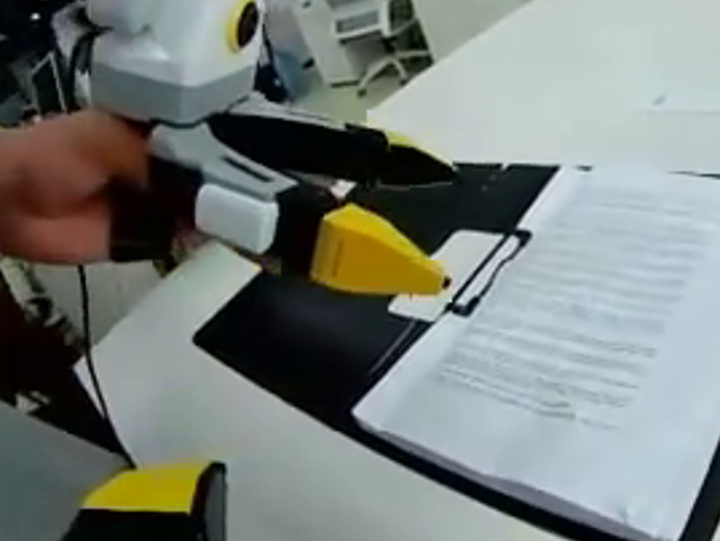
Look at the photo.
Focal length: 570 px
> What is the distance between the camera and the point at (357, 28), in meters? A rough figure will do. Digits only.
3.31
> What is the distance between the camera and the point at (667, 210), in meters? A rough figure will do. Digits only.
0.38
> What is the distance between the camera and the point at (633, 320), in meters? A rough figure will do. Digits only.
0.32
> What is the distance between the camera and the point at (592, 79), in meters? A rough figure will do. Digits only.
0.65
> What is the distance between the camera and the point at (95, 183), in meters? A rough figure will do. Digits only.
0.24
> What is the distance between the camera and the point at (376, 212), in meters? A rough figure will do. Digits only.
0.60
